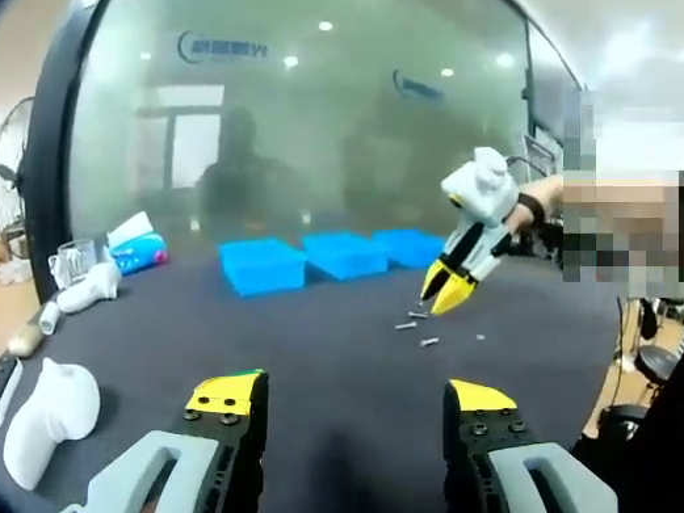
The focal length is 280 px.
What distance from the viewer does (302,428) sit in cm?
17.0

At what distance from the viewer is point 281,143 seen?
0.66 meters

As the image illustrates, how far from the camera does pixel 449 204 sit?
0.99 meters

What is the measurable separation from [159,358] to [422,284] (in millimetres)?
415

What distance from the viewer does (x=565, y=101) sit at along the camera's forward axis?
2.226 feet

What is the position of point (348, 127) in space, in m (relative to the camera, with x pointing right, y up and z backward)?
(0.015, 0.363, -0.727)

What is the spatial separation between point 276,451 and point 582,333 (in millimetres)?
401

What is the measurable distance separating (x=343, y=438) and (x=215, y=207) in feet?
1.98

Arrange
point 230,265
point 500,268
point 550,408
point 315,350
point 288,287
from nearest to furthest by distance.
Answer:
1. point 550,408
2. point 315,350
3. point 230,265
4. point 288,287
5. point 500,268

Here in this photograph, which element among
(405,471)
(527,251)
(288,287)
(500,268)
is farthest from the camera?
(527,251)

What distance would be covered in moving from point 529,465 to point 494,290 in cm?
45.7

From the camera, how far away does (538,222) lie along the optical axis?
11.38 inches

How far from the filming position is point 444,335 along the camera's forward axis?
0.30 metres

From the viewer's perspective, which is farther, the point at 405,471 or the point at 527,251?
the point at 527,251

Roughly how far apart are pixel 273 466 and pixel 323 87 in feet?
2.59

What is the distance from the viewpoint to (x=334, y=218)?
78.1 cm

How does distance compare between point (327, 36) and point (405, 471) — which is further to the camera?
point (327, 36)

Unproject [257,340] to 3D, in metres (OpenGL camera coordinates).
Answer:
(-0.092, -0.091, -0.284)

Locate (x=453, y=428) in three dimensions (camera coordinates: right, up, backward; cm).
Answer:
(3.6, -5.7, -7.3)

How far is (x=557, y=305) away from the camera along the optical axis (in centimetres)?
36.9

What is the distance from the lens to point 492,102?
979 mm

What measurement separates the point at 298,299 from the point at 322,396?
0.20 m

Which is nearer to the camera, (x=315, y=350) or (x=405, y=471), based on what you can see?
(x=405, y=471)
